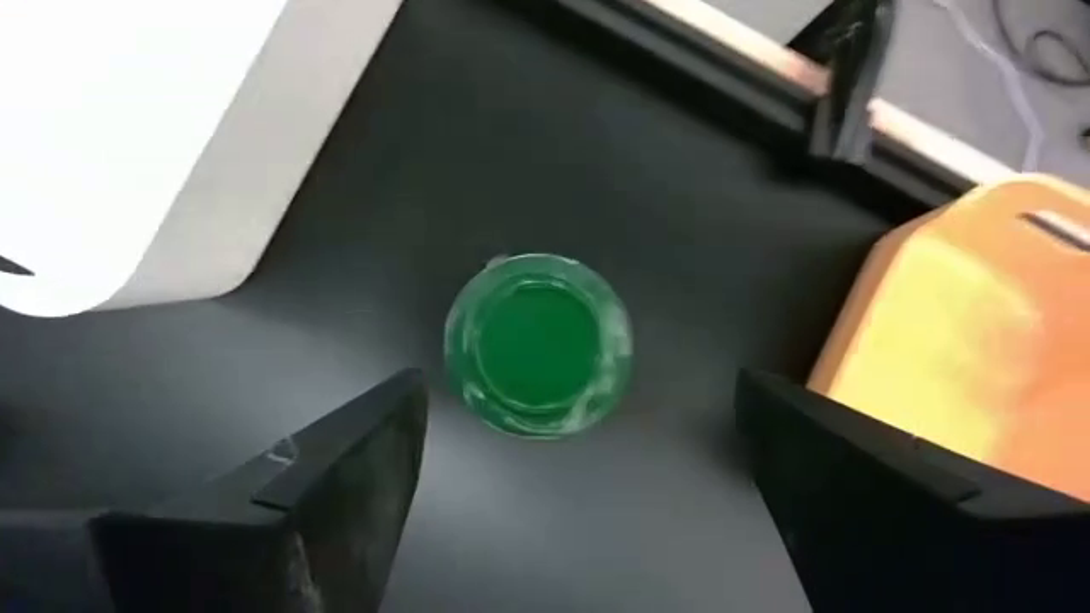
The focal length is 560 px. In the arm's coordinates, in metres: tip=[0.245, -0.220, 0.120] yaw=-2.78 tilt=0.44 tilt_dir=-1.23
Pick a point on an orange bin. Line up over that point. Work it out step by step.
Orange bin: pixel (971, 332)
Going straight down, the gripper lands at: (586, 387)
Error right in the picture ≈ 0.181 m
Error up in the picture ≈ 0.015 m
Picture right, in the arm's axes = (cos(yaw), sin(yaw)) = (cos(-2.78), sin(-2.78)) = (-0.935, -0.354)
Picture up, in the arm's axes = (-sin(yaw), cos(yaw)) = (0.354, -0.935)
Move = error right × picture right + error up × picture up = 0.181 × (-0.935, -0.354) + 0.015 × (0.354, -0.935) = (-0.164, -0.078) m
New position = tip + move = (0.245, -0.220) + (-0.164, -0.078) = (0.081, -0.298) m
Length of the move = √((-0.164)² + (-0.078)²) = 0.182 m
Lined up to begin with (within 0.02 m)? 0.182 ≥ 0.02, so no
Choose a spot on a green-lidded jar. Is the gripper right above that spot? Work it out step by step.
Green-lidded jar: pixel (539, 346)
Going straight down, the gripper lands at: (586, 387)
Error right in the picture ≈ -0.011 m
Error up in the picture ≈ 0.010 m
Picture right, in the arm's axes = (cos(yaw), sin(yaw)) = (cos(-2.78), sin(-2.78)) = (-0.935, -0.354)
Picture up, in the arm's axes = (-sin(yaw), cos(yaw)) = (0.354, -0.935)
Move = error right × picture right + error up × picture up = -0.011 × (-0.935, -0.354) + 0.010 × (0.354, -0.935) = (0.014, -0.005) m
New position = tip + move = (0.245, -0.220) + (0.014, -0.005) = (0.259, -0.225) m
Length of the move = √(0.014² + (-0.005)²) = 0.015 m
Lined up (within 0.02 m)? 0.015 < 0.02, so yes
